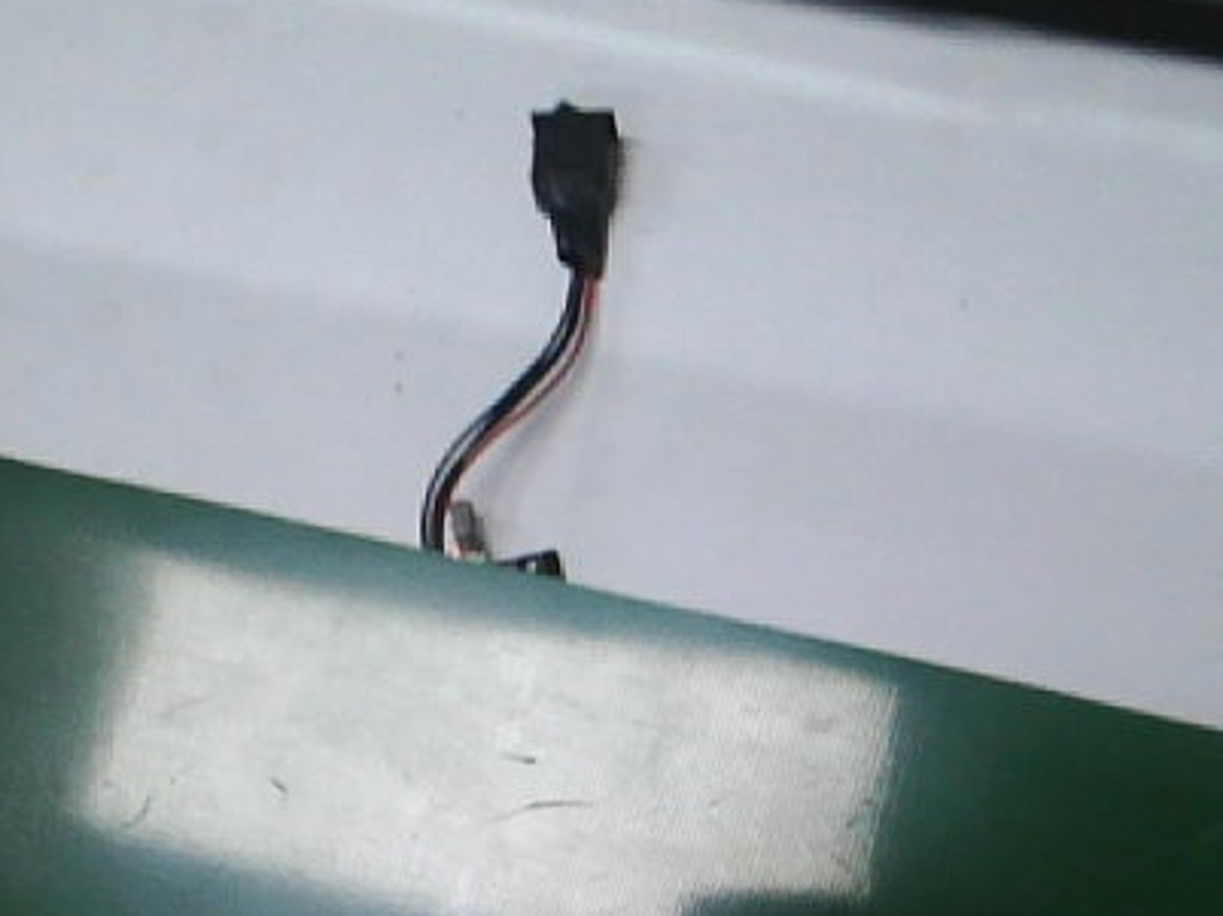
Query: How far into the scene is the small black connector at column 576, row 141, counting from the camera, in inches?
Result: I'd say 14.1 inches.
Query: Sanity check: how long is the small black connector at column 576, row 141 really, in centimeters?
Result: It comes to about 3.7 centimeters.
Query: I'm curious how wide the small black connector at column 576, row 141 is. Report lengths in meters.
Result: roughly 0.020 meters
